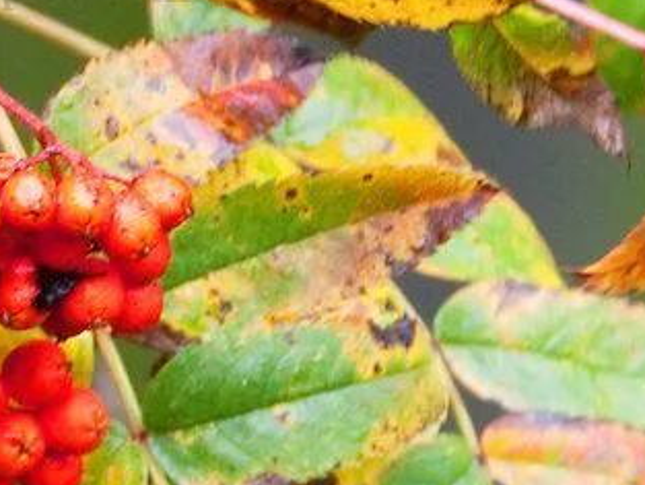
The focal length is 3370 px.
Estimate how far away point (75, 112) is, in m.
0.586
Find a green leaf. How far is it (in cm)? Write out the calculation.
Location: (310, 240)
Endpoints: (165, 281), (487, 182)
Apparent size = sqrt((487 - 165)^2 + (281 - 182)^2) = 337 px
Actual size ≈ 5.8 cm
Distance = focal length * actual size / apparent size = 3370 * 5.8 / 337 = 58.0 cm
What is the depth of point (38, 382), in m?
0.567
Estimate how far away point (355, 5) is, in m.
0.562
